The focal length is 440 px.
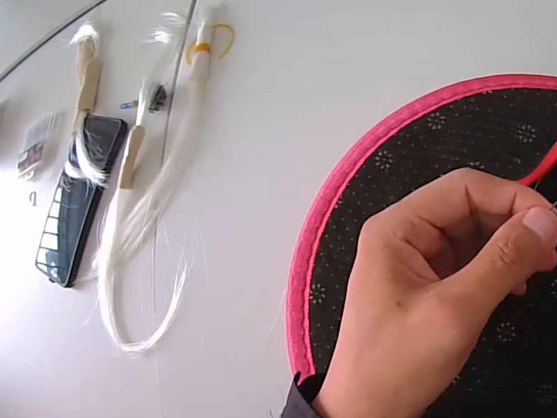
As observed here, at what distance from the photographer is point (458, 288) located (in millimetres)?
148

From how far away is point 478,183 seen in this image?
169 millimetres

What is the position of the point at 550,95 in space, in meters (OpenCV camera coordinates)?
(0.164, -0.081, 0.237)

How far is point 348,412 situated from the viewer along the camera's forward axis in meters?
0.16

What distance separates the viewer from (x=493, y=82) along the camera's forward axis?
25.7cm

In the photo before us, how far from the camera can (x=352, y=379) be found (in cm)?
16.1

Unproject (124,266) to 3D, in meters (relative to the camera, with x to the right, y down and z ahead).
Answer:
(-0.135, 0.042, 0.365)

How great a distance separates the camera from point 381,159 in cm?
27.3

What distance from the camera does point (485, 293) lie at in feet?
0.47

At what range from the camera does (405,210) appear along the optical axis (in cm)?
17.6

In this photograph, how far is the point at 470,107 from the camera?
257 millimetres

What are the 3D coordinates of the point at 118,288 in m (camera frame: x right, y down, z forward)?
(-0.143, 0.060, 0.365)
